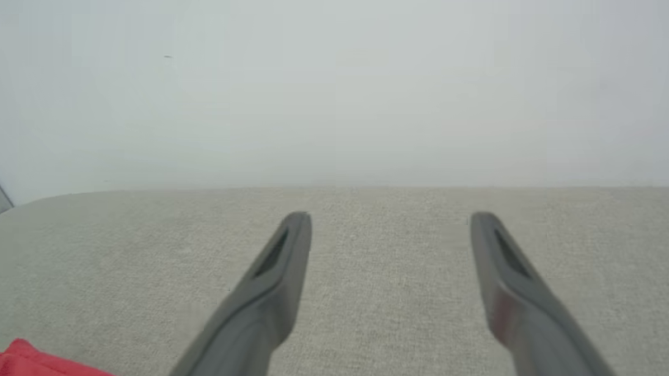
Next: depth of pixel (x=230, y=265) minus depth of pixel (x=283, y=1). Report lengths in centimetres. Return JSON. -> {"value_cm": -19}
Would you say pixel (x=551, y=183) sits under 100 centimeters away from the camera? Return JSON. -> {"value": true}
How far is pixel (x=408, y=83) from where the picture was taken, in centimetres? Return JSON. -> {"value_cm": 58}
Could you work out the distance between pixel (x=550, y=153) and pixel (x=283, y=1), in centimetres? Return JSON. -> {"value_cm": 44}
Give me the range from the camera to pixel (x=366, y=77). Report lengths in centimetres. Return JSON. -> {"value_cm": 60}
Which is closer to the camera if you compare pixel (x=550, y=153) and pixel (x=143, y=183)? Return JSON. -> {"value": "pixel (x=550, y=153)"}
